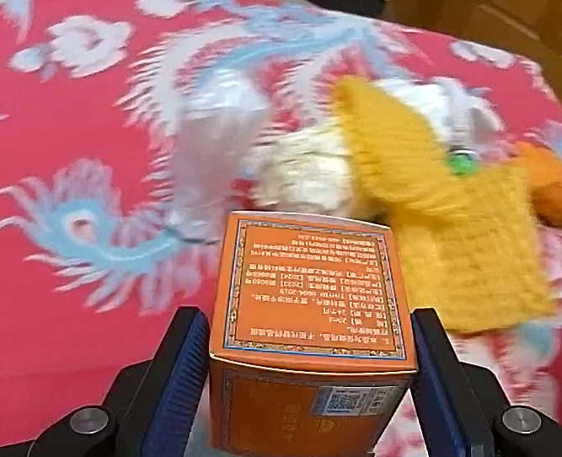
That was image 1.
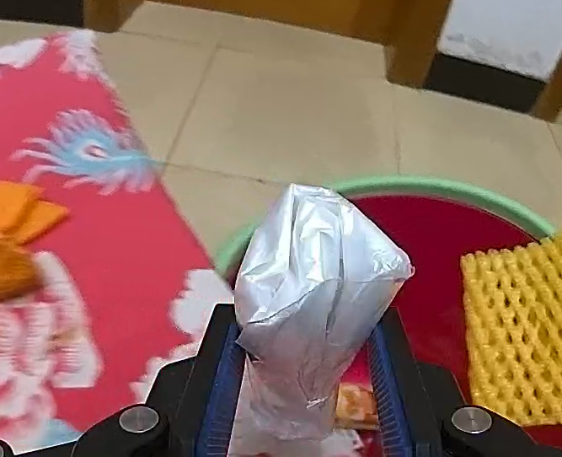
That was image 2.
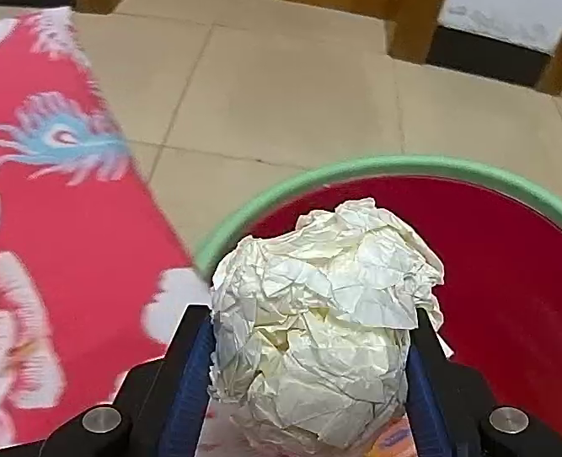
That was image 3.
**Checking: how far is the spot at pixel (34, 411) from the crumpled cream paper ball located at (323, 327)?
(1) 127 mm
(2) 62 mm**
(1) 127 mm

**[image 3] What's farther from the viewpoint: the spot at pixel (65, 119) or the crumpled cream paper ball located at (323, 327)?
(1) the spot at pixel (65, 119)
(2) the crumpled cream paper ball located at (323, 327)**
(1) the spot at pixel (65, 119)

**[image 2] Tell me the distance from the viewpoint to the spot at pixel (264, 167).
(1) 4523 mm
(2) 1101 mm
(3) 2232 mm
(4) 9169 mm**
(2) 1101 mm

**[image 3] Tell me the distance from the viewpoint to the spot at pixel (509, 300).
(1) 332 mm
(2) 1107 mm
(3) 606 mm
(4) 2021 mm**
(1) 332 mm

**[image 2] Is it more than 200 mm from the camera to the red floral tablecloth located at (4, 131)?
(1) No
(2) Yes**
(2) Yes

